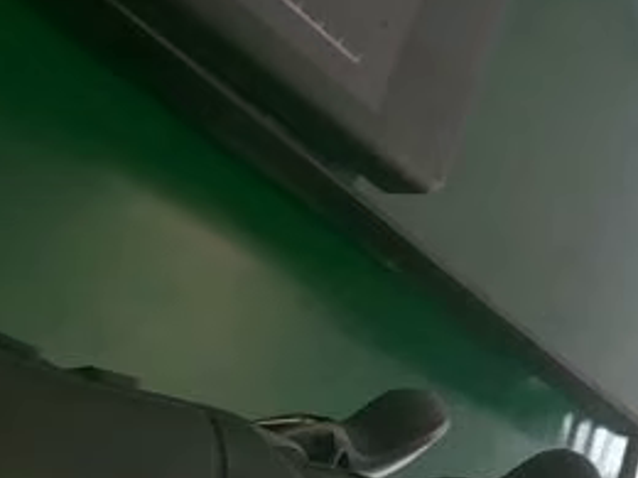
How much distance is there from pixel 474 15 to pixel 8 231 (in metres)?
0.182

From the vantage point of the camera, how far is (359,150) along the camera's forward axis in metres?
0.383

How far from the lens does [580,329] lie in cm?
55.3

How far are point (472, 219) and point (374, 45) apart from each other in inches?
5.12

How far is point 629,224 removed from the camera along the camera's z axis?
0.579m

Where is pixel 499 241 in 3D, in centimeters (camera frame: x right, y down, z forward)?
(8.5, 0.1, 49.3)

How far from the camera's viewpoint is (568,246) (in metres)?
0.538

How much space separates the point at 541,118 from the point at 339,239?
0.382 ft

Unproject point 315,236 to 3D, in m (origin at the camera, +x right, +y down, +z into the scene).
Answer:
(0.001, -0.001, 0.468)

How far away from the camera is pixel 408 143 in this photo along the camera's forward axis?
39.0 centimetres

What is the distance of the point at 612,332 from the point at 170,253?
10.63 inches

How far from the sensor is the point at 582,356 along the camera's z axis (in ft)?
1.831

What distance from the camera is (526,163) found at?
50.3cm

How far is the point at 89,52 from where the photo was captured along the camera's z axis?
38.9 centimetres

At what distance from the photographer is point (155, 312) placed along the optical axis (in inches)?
16.56

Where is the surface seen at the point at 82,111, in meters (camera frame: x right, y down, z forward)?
(-0.079, -0.045, 0.392)
